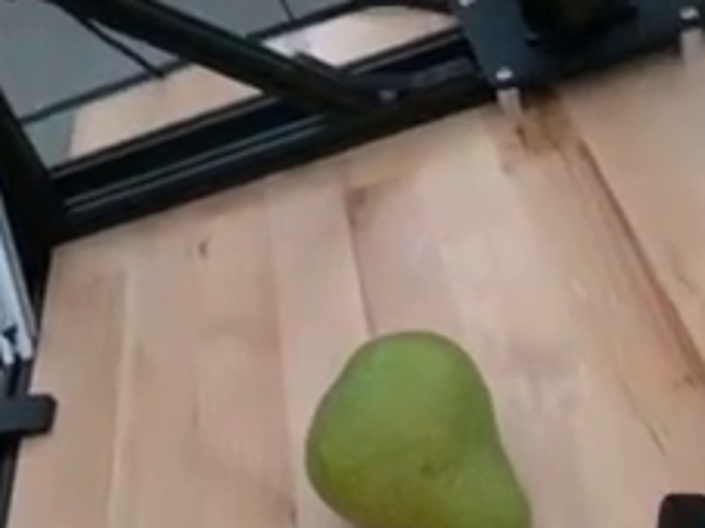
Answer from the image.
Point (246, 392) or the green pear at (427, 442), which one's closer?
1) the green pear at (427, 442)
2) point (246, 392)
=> 1) the green pear at (427, 442)
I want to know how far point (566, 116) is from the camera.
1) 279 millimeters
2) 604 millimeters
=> 2) 604 millimeters
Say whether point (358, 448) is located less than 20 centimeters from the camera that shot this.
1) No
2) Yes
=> 1) No
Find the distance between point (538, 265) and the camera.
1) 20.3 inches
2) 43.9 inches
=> 1) 20.3 inches
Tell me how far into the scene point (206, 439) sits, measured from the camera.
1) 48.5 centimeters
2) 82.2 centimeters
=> 1) 48.5 centimeters
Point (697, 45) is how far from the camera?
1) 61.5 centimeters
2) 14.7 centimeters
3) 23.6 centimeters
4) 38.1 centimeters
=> 1) 61.5 centimeters
